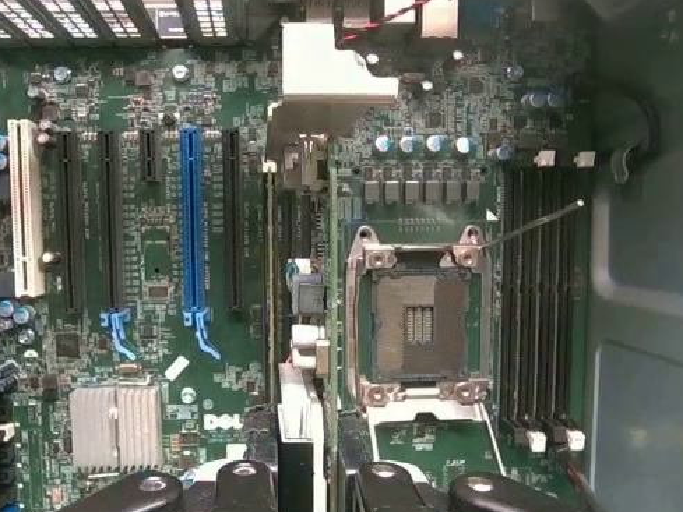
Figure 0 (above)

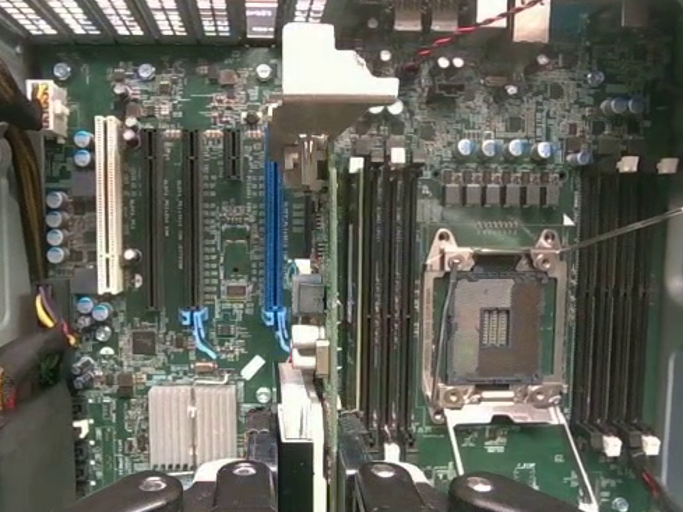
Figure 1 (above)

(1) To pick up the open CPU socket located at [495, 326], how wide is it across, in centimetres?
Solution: about 7.7 centimeters
